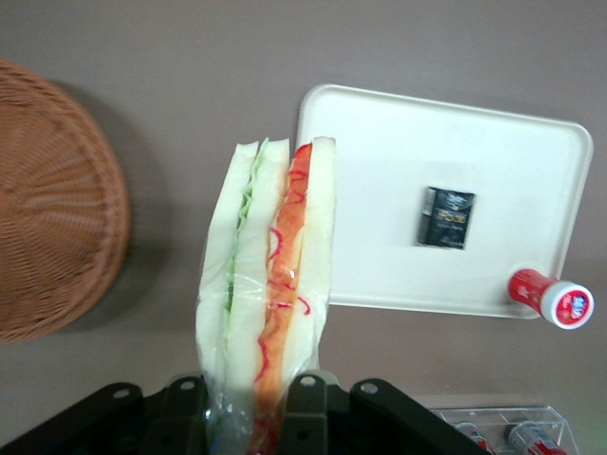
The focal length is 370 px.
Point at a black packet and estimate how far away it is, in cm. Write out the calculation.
Position in the image: (448, 208)
Opposite edges: (441, 247), (451, 191)
Apparent size = sqrt((451 - 441)^2 + (247 - 191)^2) = 57 px
Real size: about 6.9 cm
Depth = focal length * real size / apparent size = 370 * 6.9 / 57 = 44.8 cm
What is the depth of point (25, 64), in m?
0.40
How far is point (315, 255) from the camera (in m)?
0.14
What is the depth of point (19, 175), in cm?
40.1
